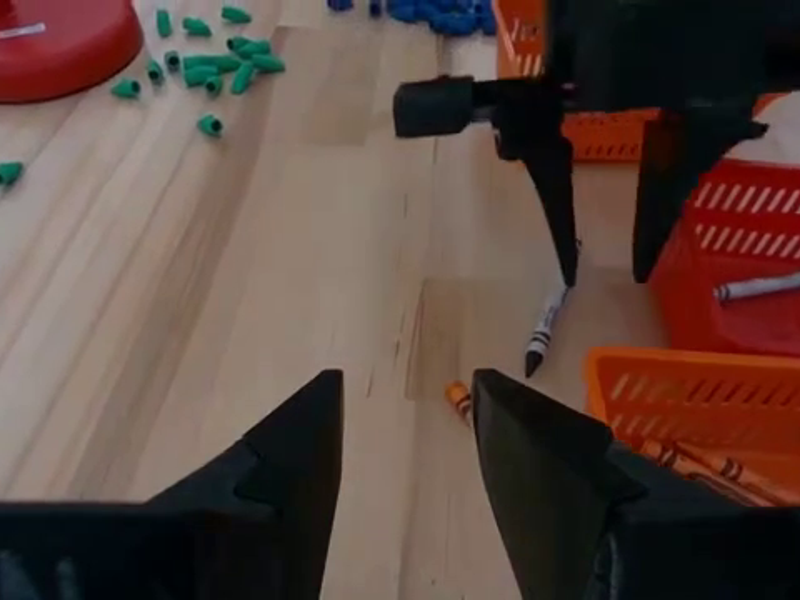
> Would the gripper's fingertips pass the orange tray at (795, 415) on a forward move of 20cm?
A. No
B. Yes
B. Yes
> Toward which side of the picture must the orange tray at (795, 415) be pushed to come into line with the gripper?
A. right
B. left
B. left
> What lateral direction in this image must the crayon at (749, 289) travel to become aligned with the gripper?
A. right
B. left
B. left
> Does a 12cm forward stroke of the gripper leave the fingertips short of the crayon at (749, 289)?
A. Yes
B. No
A. Yes
> Compared to the crayon at (749, 289), is the orange tray at (795, 415) down or up on screen?
A. up
B. down
B. down
